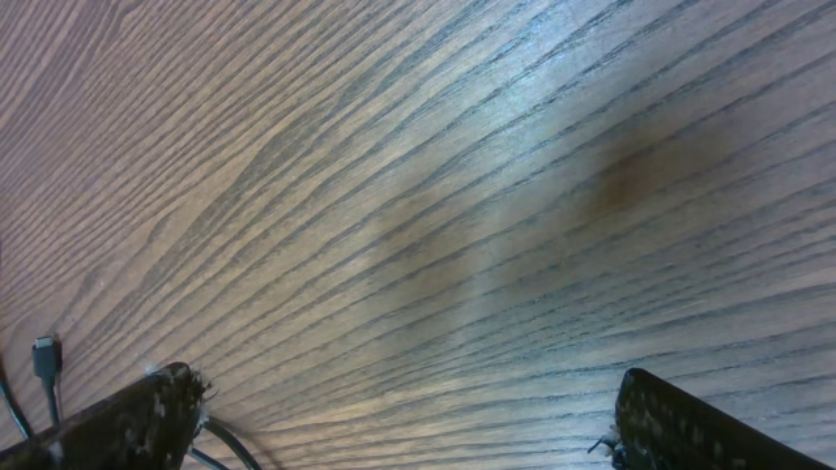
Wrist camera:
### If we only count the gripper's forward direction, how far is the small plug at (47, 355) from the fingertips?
0.145 meters more.

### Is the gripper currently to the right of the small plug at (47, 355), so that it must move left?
Yes

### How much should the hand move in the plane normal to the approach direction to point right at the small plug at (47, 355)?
It's 0.243 meters to the left and 0.117 meters down.

